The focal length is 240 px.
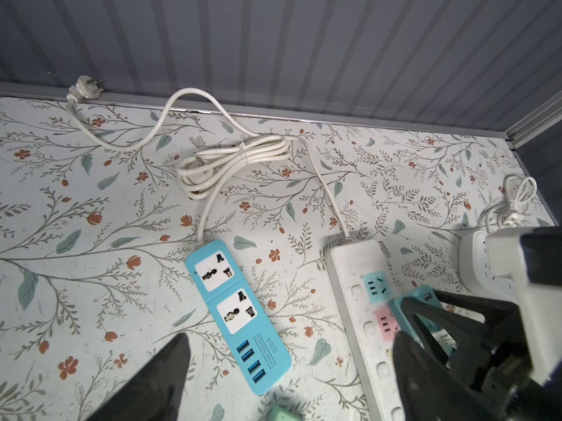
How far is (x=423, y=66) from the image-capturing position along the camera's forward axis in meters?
0.421

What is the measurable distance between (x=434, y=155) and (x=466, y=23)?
0.686ft

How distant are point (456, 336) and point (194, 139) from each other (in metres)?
0.396

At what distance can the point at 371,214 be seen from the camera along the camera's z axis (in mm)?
390

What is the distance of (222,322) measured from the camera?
10.14 inches

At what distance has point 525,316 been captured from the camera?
0.148 metres

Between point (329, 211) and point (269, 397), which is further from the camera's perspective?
point (329, 211)

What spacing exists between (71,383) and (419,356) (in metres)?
0.319

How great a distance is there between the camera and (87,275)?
0.279 meters

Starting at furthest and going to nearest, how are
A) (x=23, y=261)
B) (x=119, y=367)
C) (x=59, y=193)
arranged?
(x=59, y=193) → (x=23, y=261) → (x=119, y=367)

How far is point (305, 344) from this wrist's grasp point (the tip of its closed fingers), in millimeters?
224

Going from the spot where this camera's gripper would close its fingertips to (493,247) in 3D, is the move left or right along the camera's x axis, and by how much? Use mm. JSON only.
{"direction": "right", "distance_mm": 149}

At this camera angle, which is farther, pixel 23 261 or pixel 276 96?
pixel 276 96

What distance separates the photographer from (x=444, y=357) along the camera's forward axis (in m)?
0.211

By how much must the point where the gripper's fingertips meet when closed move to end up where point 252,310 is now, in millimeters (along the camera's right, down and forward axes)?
(-35, 54, 172)

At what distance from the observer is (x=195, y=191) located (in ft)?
1.066

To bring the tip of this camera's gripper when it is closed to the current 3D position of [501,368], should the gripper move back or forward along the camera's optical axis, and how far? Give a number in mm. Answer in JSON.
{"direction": "forward", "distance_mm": 60}

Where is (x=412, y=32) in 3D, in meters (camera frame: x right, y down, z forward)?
(0.211, -0.266, 0.368)

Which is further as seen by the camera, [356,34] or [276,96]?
[276,96]

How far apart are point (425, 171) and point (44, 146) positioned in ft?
2.024

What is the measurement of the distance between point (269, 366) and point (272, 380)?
12 millimetres

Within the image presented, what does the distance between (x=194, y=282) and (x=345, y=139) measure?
350 mm

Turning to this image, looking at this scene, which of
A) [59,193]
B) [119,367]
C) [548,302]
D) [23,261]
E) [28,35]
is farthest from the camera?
[28,35]

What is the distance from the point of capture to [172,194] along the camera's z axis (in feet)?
1.110

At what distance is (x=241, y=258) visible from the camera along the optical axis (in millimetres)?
320

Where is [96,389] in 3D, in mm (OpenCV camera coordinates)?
(-181, 165, 240)

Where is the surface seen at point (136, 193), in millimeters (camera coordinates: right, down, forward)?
(-194, -22, 329)
